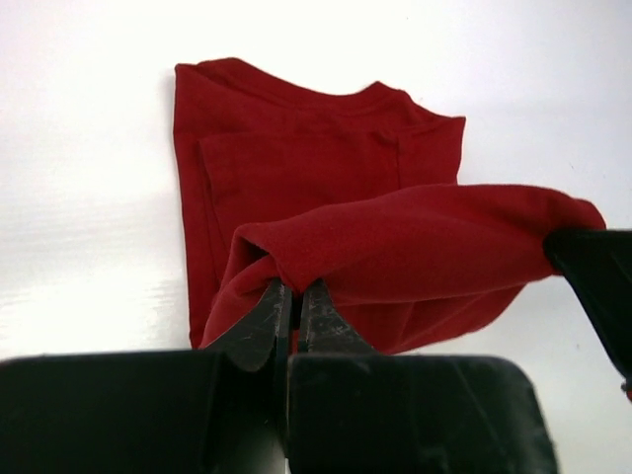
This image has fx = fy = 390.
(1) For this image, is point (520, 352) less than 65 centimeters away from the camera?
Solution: Yes
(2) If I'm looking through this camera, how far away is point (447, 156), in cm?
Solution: 37 centimeters
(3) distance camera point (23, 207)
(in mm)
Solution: 266 millimeters
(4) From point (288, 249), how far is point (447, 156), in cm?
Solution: 29 centimeters
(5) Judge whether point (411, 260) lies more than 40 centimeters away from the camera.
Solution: No
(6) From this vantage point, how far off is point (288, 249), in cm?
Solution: 13 centimeters
